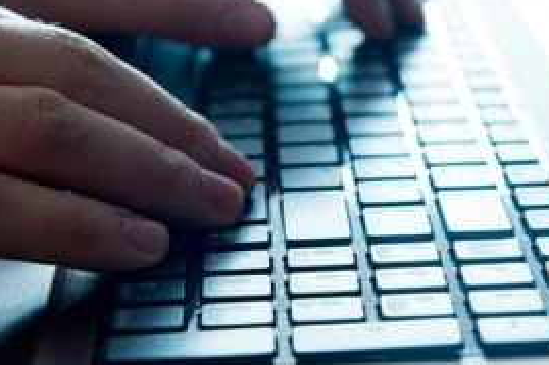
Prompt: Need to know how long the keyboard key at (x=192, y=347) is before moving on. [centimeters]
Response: 3.6 cm

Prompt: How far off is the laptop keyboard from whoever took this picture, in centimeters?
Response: 39.8 cm

